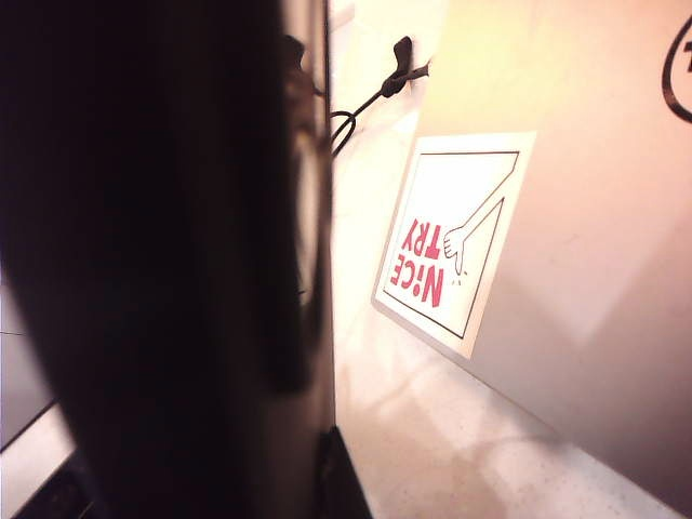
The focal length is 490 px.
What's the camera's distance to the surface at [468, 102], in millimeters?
Approximately 229 mm
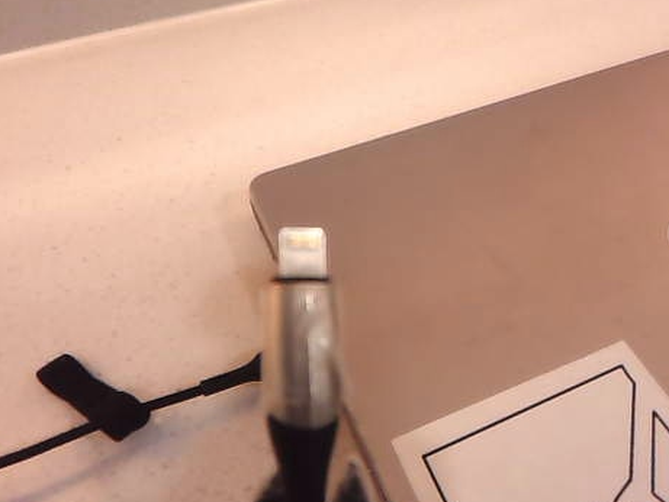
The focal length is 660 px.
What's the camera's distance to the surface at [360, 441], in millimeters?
Approximately 214 mm
